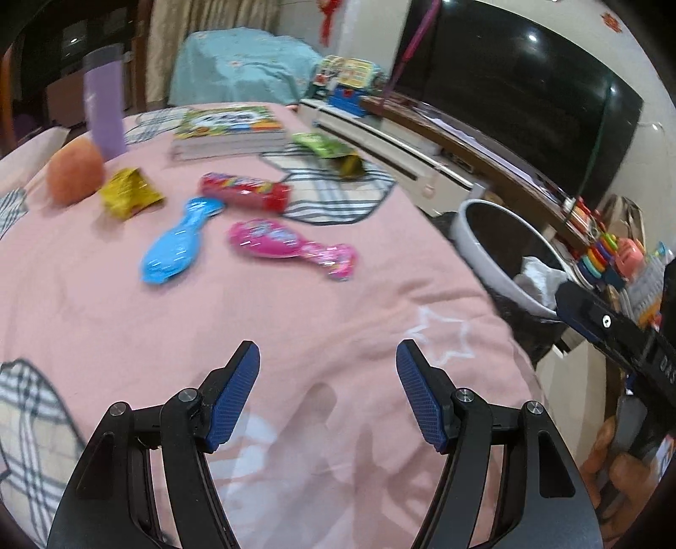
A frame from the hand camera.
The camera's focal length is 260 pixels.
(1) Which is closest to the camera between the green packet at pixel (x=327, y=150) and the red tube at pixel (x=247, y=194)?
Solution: the red tube
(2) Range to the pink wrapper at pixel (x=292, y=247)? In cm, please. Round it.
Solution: ~21 centimetres
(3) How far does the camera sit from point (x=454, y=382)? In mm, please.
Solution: ~163 millimetres
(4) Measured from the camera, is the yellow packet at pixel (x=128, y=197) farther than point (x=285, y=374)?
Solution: yep
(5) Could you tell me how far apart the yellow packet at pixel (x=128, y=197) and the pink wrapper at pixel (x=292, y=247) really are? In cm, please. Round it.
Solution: ~17 centimetres
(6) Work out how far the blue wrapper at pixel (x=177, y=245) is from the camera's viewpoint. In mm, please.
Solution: ~184 millimetres
